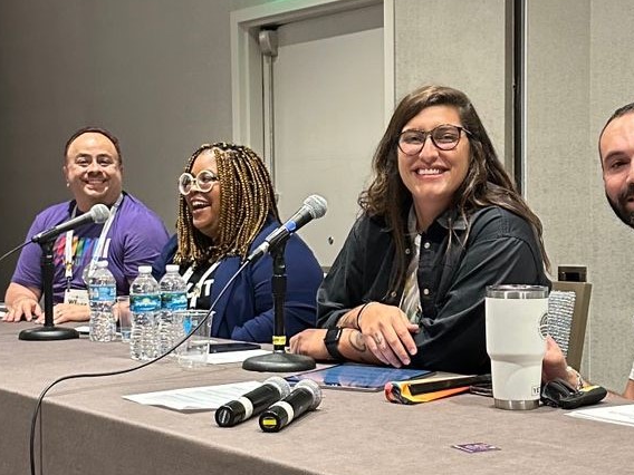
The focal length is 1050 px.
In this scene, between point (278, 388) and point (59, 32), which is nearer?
point (278, 388)

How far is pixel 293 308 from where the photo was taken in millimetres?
2562

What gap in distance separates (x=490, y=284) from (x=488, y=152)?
1.02 ft

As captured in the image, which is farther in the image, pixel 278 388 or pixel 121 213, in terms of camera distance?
pixel 121 213

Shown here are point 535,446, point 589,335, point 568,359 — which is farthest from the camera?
point 589,335

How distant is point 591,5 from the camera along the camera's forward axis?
318 cm

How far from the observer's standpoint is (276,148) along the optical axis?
430 cm

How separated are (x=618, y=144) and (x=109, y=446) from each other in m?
1.05

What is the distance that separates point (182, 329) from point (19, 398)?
54cm

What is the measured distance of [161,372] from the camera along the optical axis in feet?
6.09

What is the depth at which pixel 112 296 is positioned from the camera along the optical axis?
2436mm

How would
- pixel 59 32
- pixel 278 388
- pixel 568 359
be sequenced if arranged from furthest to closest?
pixel 59 32 → pixel 568 359 → pixel 278 388

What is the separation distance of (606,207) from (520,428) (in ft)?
6.66

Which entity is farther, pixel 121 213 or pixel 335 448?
pixel 121 213

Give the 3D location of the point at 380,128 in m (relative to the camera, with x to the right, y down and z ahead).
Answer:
(0.23, -0.40, 3.84)

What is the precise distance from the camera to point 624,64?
10.1 feet

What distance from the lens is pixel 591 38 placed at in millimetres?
3185

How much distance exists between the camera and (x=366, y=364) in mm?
1921

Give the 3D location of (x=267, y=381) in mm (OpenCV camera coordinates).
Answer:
(-74, 217, 1569)

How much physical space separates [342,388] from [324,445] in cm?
43

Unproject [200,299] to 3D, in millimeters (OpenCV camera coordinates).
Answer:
(-297, 158, 2674)

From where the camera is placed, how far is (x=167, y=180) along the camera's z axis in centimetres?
465

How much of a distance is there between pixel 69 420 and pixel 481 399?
596mm
